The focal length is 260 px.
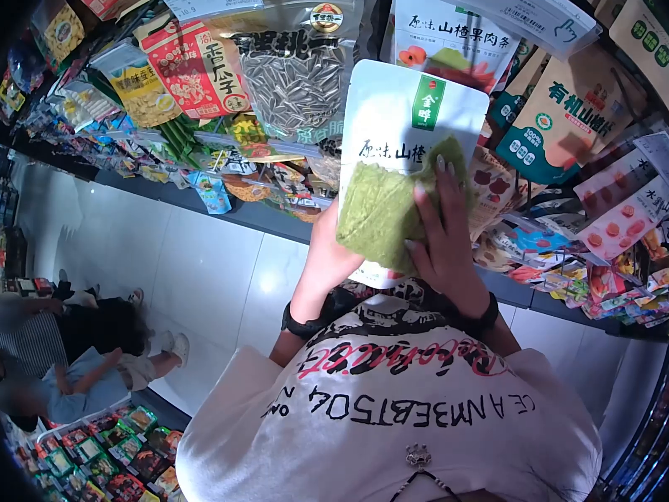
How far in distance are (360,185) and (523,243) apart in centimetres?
56.2

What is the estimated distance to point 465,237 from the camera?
262 mm

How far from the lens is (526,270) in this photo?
0.726 meters

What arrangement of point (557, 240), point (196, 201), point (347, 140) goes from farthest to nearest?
point (196, 201), point (557, 240), point (347, 140)

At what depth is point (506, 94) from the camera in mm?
270

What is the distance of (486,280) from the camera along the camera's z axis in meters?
1.035

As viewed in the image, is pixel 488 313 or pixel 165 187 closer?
pixel 488 313

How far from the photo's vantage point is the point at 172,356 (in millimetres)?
1281

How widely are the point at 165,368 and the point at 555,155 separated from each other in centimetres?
188.9

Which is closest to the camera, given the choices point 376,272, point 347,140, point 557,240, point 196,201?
point 347,140

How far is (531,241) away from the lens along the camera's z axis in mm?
504

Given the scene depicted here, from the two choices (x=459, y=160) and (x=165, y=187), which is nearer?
(x=459, y=160)

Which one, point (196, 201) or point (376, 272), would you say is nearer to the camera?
point (376, 272)

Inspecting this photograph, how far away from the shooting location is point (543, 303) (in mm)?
1099

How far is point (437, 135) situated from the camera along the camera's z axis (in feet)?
0.714

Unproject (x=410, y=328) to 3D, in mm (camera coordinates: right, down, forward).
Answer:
(85, 88, 274)

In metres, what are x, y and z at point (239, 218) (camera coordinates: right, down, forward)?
(-0.507, -0.169, 1.301)

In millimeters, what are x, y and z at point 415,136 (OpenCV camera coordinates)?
(73, -105, 211)

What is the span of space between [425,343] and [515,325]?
1.511 meters

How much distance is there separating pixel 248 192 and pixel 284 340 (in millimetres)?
682

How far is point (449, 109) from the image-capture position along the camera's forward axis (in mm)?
200

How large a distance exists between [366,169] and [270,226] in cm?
116.4

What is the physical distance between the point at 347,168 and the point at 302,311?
17.3 centimetres
